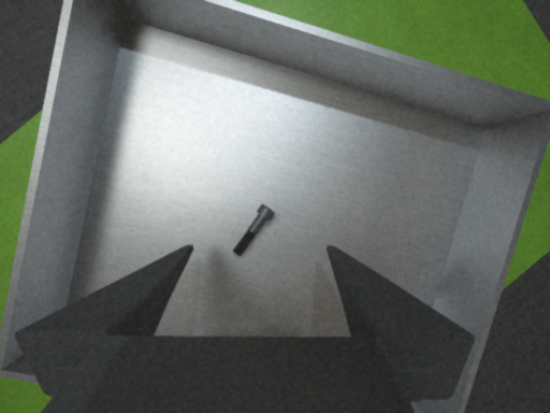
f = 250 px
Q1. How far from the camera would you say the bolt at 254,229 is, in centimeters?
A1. 17.4 cm

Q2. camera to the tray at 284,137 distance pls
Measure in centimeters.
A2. 18.1 cm

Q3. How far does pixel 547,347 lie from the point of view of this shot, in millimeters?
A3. 214 mm

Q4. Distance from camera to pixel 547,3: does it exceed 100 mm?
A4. yes

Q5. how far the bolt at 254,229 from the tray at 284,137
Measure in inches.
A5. 2.8 in

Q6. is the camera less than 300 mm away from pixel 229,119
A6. yes

